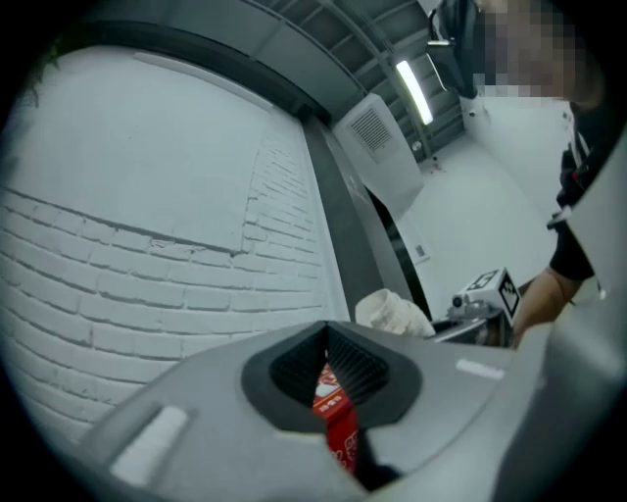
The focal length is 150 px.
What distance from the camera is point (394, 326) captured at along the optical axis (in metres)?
0.128

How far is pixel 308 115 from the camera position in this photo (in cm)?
155.5

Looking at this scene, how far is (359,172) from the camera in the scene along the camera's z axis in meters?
2.145

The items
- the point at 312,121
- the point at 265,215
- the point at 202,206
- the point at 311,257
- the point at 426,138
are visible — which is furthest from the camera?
the point at 426,138

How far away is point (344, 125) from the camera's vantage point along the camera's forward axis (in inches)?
59.06

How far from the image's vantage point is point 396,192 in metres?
2.609

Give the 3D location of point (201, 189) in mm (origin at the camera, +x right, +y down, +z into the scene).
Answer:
(-421, -214, 430)

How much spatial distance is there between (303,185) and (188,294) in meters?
0.854

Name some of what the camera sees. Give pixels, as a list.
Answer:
- box (334,418)

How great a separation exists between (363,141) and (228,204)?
79.30 inches

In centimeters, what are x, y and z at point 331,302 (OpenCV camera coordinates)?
(6.1, 24.2, 64.2)

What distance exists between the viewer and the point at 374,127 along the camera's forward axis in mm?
1522

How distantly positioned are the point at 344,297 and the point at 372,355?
0.636 m

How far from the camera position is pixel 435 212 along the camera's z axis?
2.276 metres

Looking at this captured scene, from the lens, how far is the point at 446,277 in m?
1.983

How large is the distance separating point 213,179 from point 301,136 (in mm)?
1310

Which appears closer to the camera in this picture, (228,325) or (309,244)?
(228,325)

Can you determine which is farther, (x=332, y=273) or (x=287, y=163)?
(x=287, y=163)
